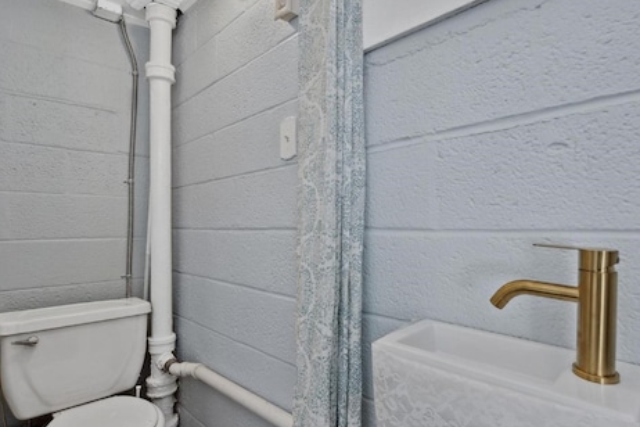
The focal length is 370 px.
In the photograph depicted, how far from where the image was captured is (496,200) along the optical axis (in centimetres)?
68

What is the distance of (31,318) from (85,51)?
1.17 m

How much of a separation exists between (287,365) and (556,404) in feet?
2.71

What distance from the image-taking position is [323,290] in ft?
2.54

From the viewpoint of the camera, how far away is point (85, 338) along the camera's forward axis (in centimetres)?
141

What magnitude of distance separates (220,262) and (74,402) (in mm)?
791

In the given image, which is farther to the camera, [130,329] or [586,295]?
[130,329]

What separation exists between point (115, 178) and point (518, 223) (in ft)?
5.63

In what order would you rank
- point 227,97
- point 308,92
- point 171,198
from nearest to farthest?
point 308,92 < point 227,97 < point 171,198

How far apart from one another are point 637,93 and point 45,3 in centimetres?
210

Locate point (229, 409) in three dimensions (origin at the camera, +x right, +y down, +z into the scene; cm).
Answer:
(-34, 74, 133)

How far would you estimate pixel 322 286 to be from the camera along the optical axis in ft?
2.54

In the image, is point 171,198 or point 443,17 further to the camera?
point 171,198

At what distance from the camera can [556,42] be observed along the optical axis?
63 cm

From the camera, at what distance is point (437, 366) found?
20.3 inches

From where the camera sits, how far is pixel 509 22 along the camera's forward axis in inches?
26.8

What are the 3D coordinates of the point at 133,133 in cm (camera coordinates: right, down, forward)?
(-89, -37, 178)

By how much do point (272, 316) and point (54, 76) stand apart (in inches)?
56.3

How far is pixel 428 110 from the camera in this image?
0.78 m

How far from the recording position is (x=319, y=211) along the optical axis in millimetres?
804

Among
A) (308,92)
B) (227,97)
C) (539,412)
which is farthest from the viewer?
(227,97)

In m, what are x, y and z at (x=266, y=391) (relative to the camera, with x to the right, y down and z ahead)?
(-0.18, 0.59, 1.17)
